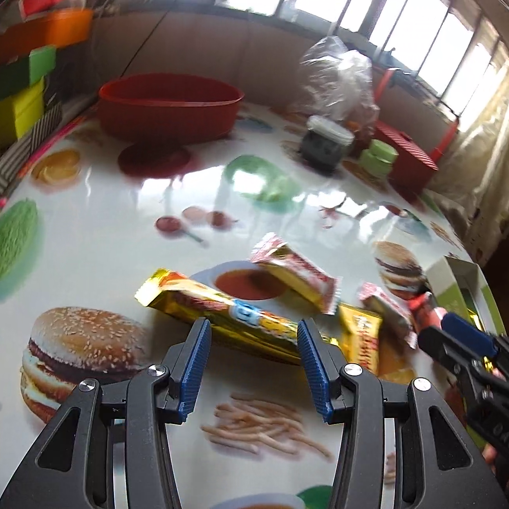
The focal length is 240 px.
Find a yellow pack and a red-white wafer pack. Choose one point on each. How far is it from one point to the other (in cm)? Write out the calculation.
Yellow pack: pixel (361, 341), depth ≈ 14.7 cm
Red-white wafer pack: pixel (297, 274), depth ≈ 16.8 cm
Gap in the image plane ≈ 6.3 cm
Depth gap = 16.8 - 14.7 = 2.1 cm
Distance = √(gap in the image plane² + depth gap²) = √(6.3² + 2.1²) = 6.6 cm
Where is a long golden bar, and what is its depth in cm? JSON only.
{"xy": [222, 313], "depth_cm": 12.9}
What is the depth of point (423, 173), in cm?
38.6
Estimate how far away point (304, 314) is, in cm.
17.0
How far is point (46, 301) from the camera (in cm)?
11.7
